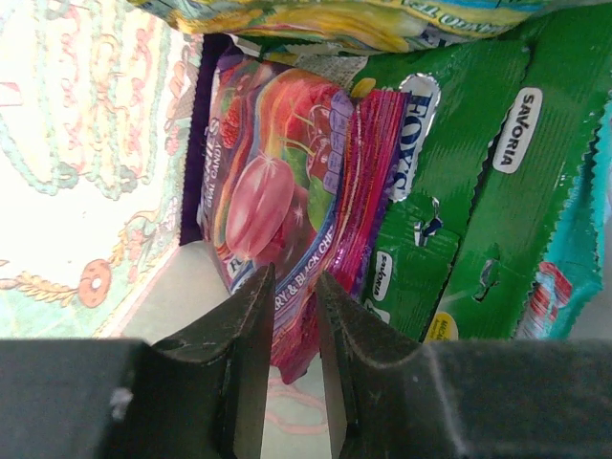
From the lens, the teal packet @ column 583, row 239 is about 101mm away.
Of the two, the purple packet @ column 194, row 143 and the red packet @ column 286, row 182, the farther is the purple packet.
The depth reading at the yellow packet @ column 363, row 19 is 120mm.
